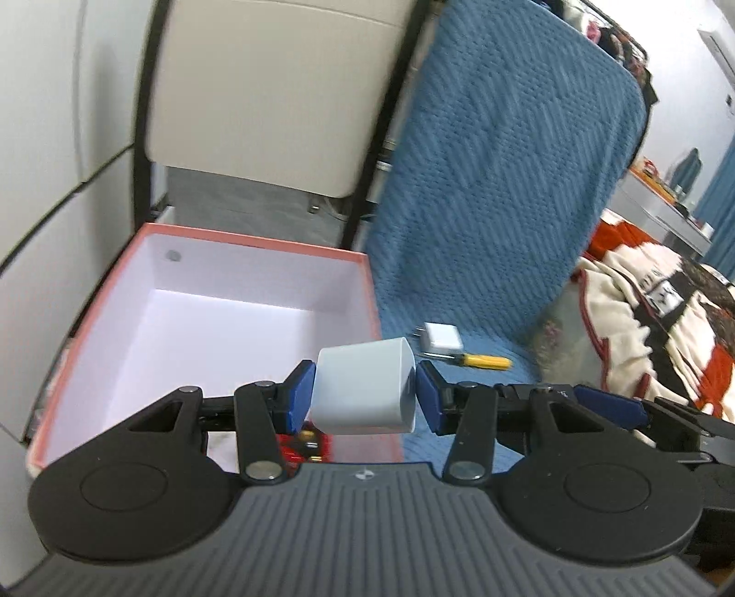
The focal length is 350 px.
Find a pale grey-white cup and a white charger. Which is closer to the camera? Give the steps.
Pale grey-white cup: at (365, 385), depth ≈ 13.2 cm
White charger: at (441, 339), depth ≈ 55.6 cm
Comparison: 13.2 < 55.6
Closer: pale grey-white cup
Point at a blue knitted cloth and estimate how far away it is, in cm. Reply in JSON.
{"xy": [506, 183], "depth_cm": 45.3}
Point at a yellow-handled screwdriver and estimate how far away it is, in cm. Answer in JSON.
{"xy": [481, 361], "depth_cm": 56.0}
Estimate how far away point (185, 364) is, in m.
0.407
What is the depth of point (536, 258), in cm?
53.4
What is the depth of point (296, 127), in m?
0.409
